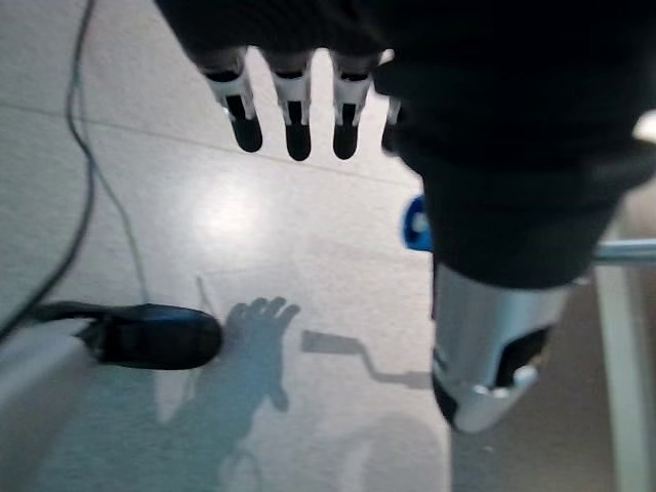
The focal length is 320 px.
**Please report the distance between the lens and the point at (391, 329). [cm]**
46.5

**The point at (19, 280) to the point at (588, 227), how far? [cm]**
48.7

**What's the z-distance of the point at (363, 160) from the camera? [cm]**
50.6

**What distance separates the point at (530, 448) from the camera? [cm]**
49.7

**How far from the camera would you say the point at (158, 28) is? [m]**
0.446

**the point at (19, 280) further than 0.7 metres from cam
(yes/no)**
No

